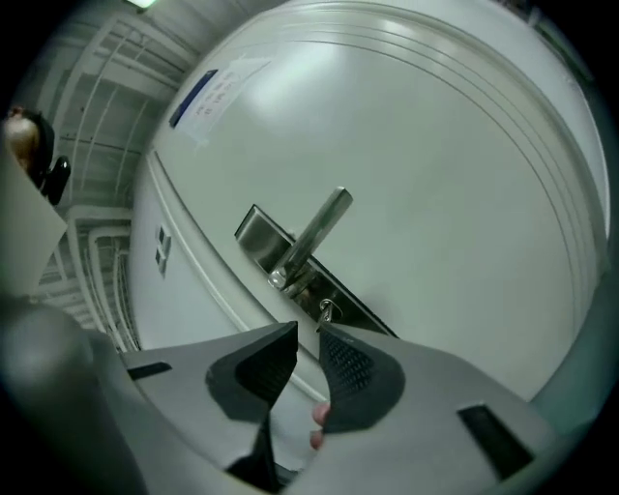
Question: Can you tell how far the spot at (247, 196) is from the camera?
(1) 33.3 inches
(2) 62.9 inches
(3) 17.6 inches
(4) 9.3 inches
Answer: 4

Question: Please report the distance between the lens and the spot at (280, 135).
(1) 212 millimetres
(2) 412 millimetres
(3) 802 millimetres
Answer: 1

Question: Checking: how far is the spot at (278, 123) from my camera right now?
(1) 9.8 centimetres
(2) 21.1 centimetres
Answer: 2

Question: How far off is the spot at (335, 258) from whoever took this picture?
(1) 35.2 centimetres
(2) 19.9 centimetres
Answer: 2

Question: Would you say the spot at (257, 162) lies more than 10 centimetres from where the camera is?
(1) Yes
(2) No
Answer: 1

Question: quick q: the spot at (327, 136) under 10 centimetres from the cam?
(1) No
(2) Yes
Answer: 1

